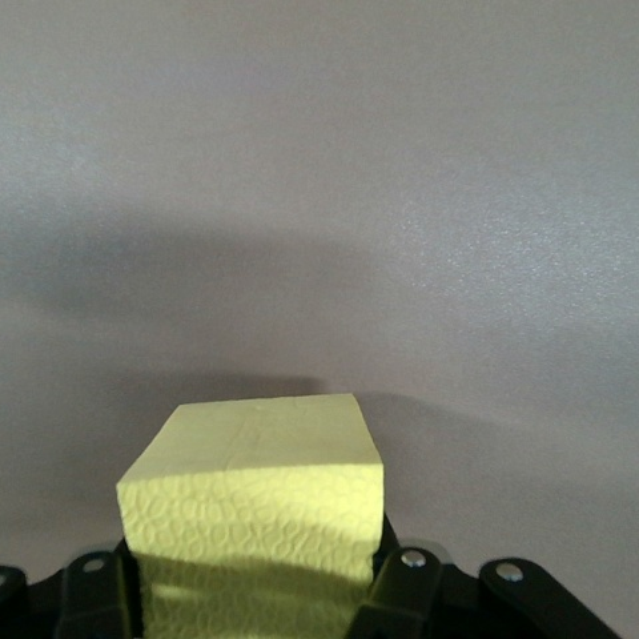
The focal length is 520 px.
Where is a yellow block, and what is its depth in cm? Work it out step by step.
Pixel: (252, 499)
Opposite edges: (121, 516), (381, 516)
Apparent span = 381 - 121 = 260 px
Actual span ≈ 5.9 cm
Depth = focal length * actual span / apparent span = 520 * 5.9 / 260 = 11.8 cm
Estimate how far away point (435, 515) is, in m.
0.203
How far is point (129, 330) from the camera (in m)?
0.202
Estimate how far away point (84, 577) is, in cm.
10.8
